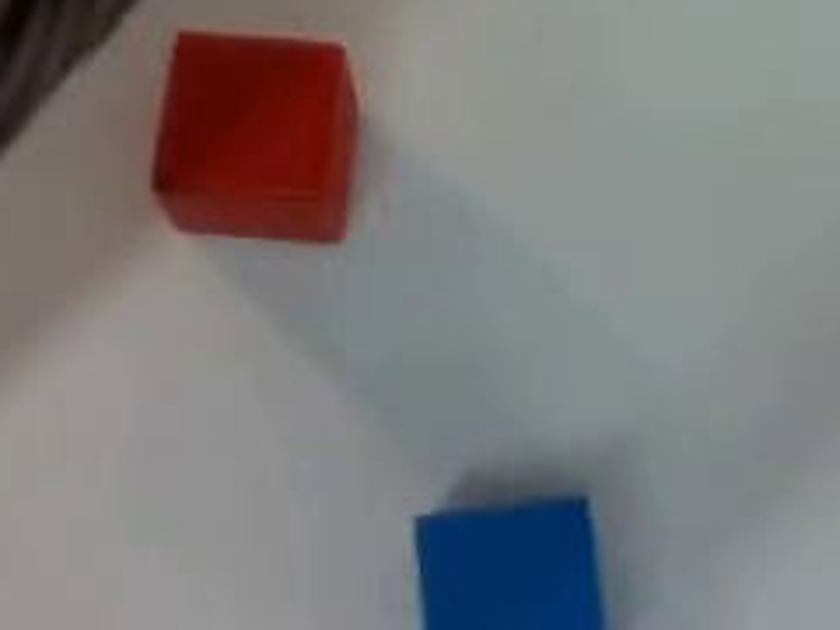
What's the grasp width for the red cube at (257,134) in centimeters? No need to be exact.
3 cm
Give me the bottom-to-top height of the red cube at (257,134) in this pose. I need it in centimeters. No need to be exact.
3 cm
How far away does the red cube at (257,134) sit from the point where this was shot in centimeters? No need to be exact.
36 cm
